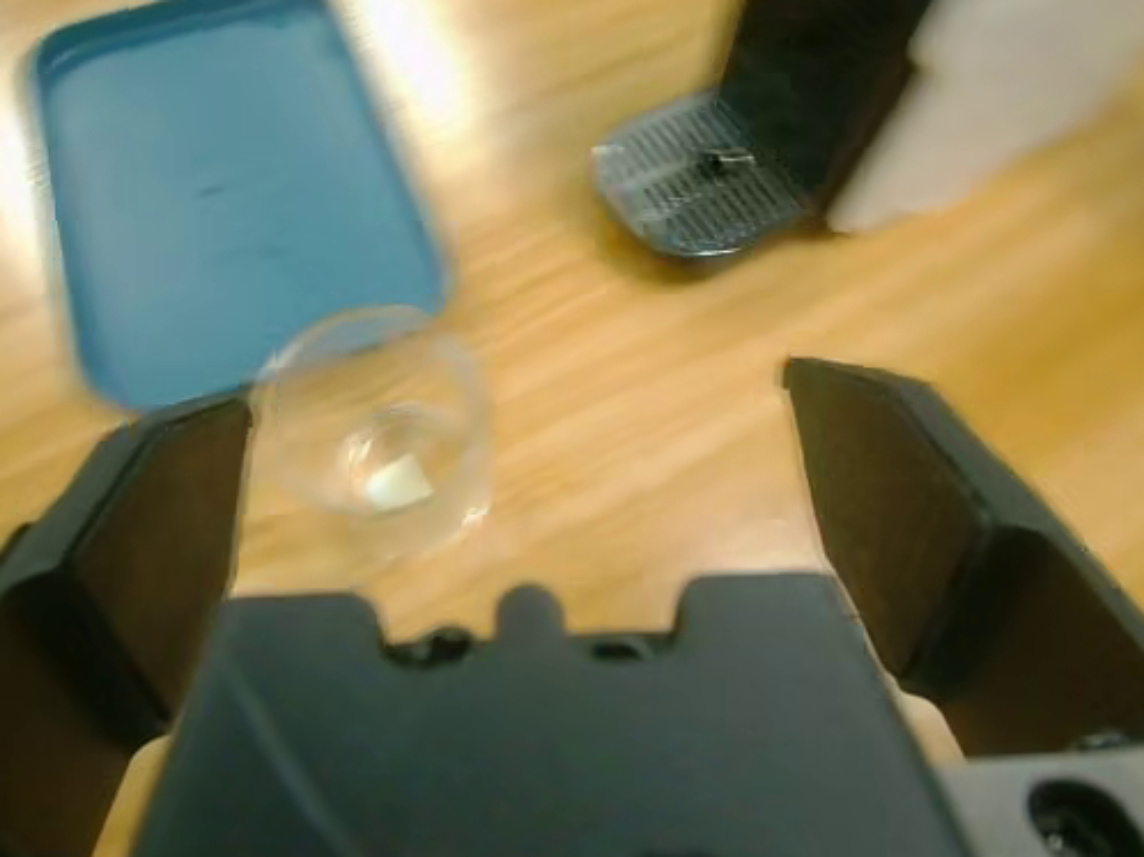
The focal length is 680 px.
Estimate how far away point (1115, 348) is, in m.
0.32
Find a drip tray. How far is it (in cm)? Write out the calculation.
Position in the image: (683, 173)
Edge pixels: (638, 118), (747, 249)
Apparent size = √((747 − 638)² + (249 − 118)²) = 170 px
Physical size ≈ 8.3 cm
Depth = focal length × physical size / apparent size = 680 × 8.3 / 170 = 33.2 cm
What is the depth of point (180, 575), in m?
0.09
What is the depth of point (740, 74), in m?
0.31
